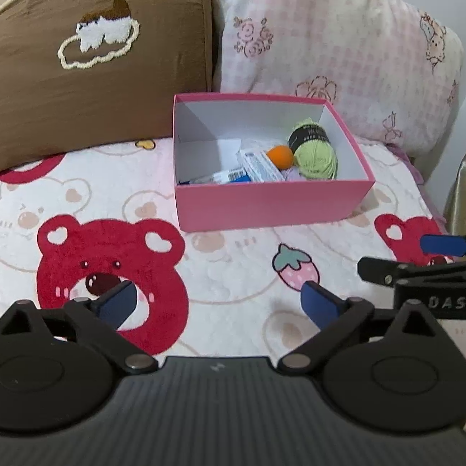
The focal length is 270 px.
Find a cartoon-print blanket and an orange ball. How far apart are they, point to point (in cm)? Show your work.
Cartoon-print blanket: at (51, 232), depth ≈ 38.6 cm
Orange ball: at (281, 156), depth ≈ 42.1 cm
Gap in the image plane ≈ 40.4 cm
Depth gap = 42.1 - 38.6 = 3.5 cm
Total distance = √(gap in the image plane² + depth gap²) = √(40.4² + 3.5²) = 40.6 cm
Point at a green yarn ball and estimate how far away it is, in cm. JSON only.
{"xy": [315, 159], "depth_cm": 42.5}
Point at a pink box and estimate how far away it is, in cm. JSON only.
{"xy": [212, 123], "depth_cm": 48.0}
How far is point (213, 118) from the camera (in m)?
0.468
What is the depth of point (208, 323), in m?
0.332
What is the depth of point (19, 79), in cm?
34.8
